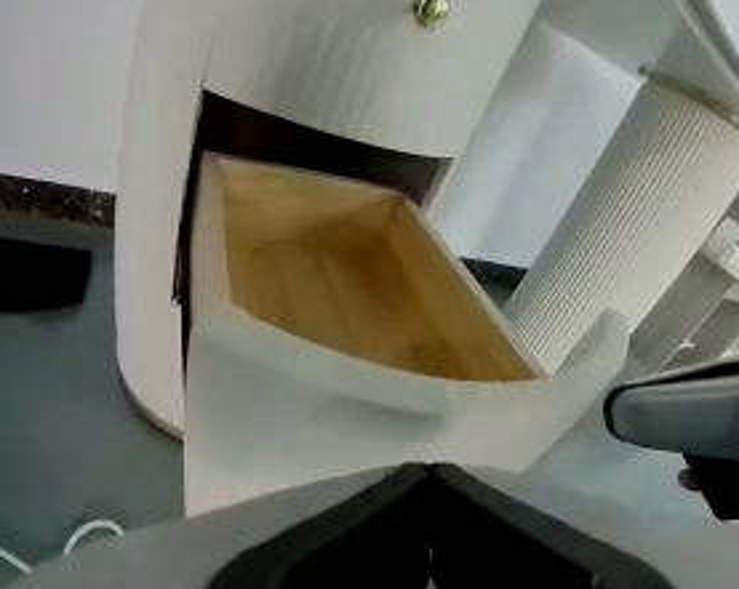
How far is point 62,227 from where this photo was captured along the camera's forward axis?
0.765m

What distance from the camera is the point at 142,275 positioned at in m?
0.408

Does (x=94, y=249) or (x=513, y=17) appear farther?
(x=94, y=249)

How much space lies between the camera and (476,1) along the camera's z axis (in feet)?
0.826

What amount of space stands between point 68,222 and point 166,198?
25.51 inches

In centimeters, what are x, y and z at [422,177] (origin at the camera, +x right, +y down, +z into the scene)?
(5.9, -13.3, 43.8)

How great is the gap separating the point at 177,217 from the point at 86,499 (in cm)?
39.6

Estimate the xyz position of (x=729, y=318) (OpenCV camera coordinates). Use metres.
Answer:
(1.647, 0.138, 1.427)

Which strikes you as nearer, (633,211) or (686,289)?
(633,211)

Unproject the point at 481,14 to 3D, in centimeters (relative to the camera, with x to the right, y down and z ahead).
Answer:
(8.2, -21.8, 26.2)

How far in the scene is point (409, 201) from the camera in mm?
440

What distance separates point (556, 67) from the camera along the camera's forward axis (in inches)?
34.01

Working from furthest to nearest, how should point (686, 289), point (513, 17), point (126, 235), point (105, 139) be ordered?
point (686, 289)
point (105, 139)
point (126, 235)
point (513, 17)

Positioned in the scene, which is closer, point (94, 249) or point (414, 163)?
point (414, 163)

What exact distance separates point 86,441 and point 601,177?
39.40 inches

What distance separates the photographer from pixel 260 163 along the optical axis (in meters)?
0.382

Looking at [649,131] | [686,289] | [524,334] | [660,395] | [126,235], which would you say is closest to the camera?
[660,395]

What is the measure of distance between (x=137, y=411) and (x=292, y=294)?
35.9cm

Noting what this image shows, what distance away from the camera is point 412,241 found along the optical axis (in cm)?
41.7

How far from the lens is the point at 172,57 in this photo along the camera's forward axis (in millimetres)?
279

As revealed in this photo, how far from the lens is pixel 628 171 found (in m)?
0.655

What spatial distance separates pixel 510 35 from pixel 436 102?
0.338ft

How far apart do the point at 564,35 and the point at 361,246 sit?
0.819 meters
